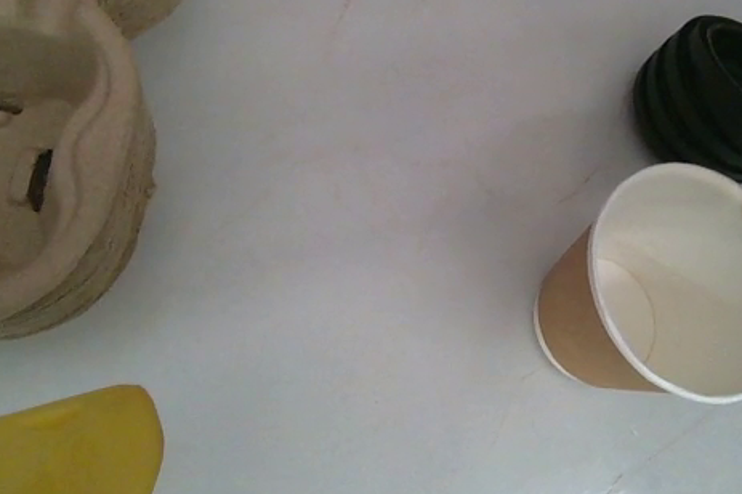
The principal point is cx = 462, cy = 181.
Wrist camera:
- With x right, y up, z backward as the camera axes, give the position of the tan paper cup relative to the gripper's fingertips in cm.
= (9.5, -2.2, -19.9)
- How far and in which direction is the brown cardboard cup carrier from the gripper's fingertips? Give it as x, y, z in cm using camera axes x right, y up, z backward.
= (-13.8, 7.1, -11.2)
